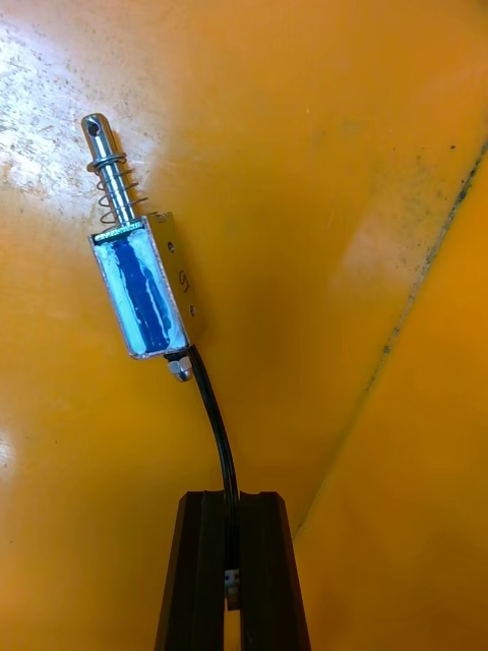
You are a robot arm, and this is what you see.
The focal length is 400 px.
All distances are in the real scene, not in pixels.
<question>Report the point-to-point distance between the spot at <310, 36> and the spot at <328, 349>.</question>
<answer>8.1cm.</answer>
<question>Report the point-to-point distance between the spot at <99, 244> and the spot at <53, 485>.</question>
<answer>7.4cm.</answer>
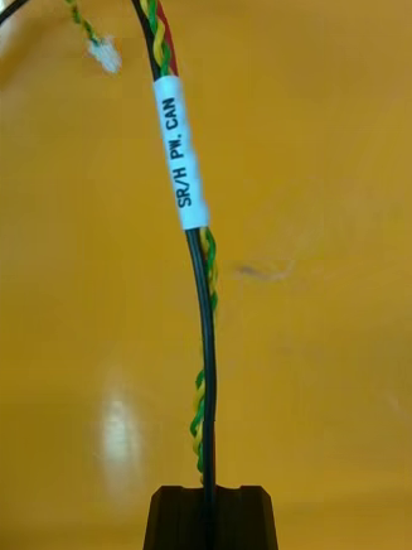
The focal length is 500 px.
<question>Report the point-to-point distance between the spot at <125, 413> and the spot at <106, 529>.</question>
<answer>5.9cm.</answer>
<question>Report the point-to-point distance between the spot at <105, 67> and the spot at <197, 459>.</question>
<answer>13.8cm.</answer>
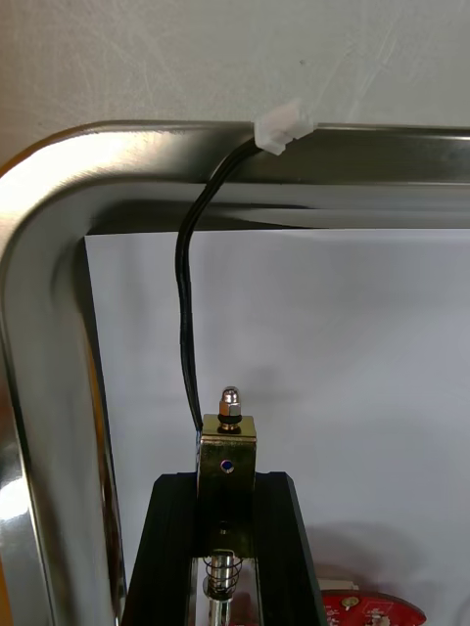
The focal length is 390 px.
<question>Report the point-to-point distance between the spot at <247, 348> and the metal tray at pixel <45, 293>.</question>
<answer>5.9cm.</answer>
<question>Report the point-to-point distance between the spot at <396, 470> and the spot at <366, 216>.</question>
<answer>9.2cm.</answer>
